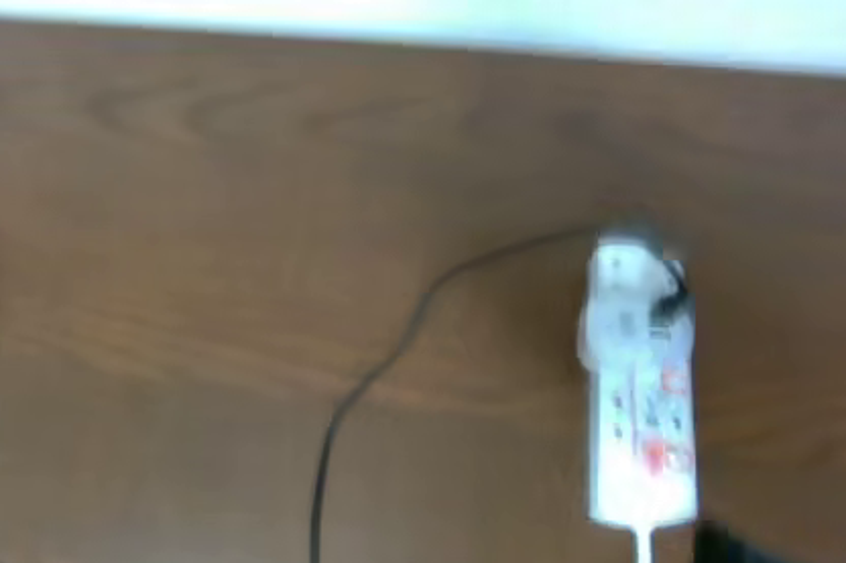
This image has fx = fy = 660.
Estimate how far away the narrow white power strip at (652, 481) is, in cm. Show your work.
Actual span ≈ 6.6 cm
Edge pixels: (590, 483), (695, 480)
Span in the image = √((695 - 590)² + (483 - 480)²) = 105 px
Depth = focal length · actual span / span in the image = 660 · 6.6 / 105 = 41.5 cm
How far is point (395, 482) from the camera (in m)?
0.466
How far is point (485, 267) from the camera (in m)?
0.519
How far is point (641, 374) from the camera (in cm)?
45.1
